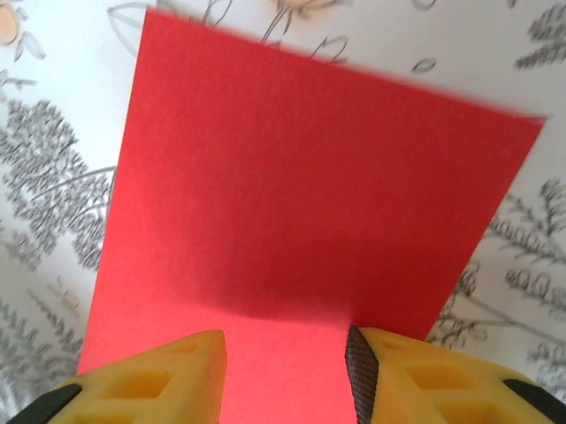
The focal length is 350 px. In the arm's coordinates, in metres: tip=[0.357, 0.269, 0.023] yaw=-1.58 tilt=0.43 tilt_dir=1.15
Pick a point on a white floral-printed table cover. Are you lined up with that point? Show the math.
White floral-printed table cover: at (496, 52)
Spot straight below the gripper: (297, 332)
Gap right in the picture ≈ 0.040 m
Gap up in the picture ≈ 0.071 m
Picture right, in the arm's axes = (cos(yaw), sin(yaw)) = (cos(-1.58), sin(-1.58)) = (-0.009, -1.000)
Picture up, in the arm's axes = (-sin(yaw), cos(yaw)) = (1.000, -0.009)
Move = gap right × picture right + gap up × picture up = 0.040 × (-0.009, -1.000) + 0.071 × (1.000, -0.009) = (0.071, -0.041) m
New position = tip + move = (0.357, 0.269) + (0.071, -0.041) = (0.428, 0.228) m
Length of the move = √(0.071² + (-0.041)²) = 0.082 m
Lined up (within 0.02 m)? 0.082 ≥ 0.02, so no
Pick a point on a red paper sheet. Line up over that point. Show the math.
Red paper sheet: at (302, 198)
Spot straight below the gripper: (297, 332)
Gap right in the picture ≈ 0.002 m
Gap up in the picture ≈ 0.040 m
Picture right, in the arm's axes = (cos(yaw), sin(yaw)) = (cos(-1.58), sin(-1.58)) = (-0.009, -1.000)
Picture up, in the arm's axes = (-sin(yaw), cos(yaw)) = (1.000, -0.009)
Move = gap right × picture right + gap up × picture up = 0.002 × (-0.009, -1.000) + 0.040 × (1.000, -0.009) = (0.040, -0.002) m
New position = tip + move = (0.357, 0.269) + (0.040, -0.002) = (0.397, 0.267) m
Length of the move = √(0.040² + (-0.002)²) = 0.040 m
Already lined up (within 0.02 m)? 0.040 ≥ 0.02, so no
